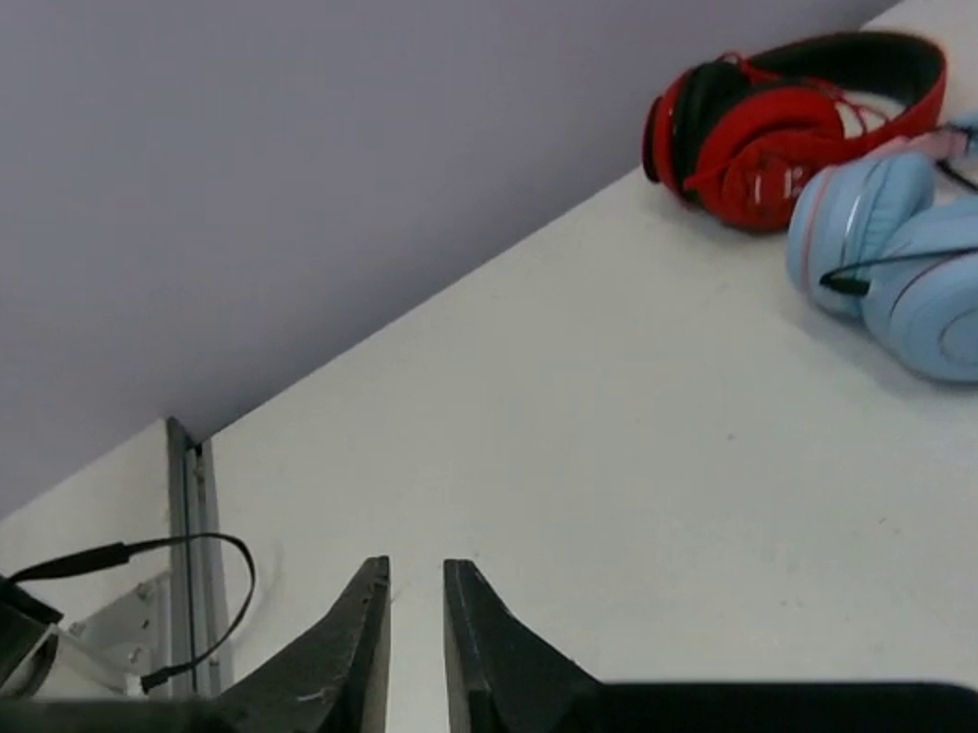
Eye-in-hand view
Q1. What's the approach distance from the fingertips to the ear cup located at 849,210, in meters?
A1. About 0.238 m.

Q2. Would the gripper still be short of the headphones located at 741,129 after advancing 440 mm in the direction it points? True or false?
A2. False

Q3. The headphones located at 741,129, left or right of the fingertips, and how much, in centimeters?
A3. Best guess: 19.0 cm to the right.

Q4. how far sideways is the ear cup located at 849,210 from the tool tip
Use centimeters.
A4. That's 20.9 cm to the right.

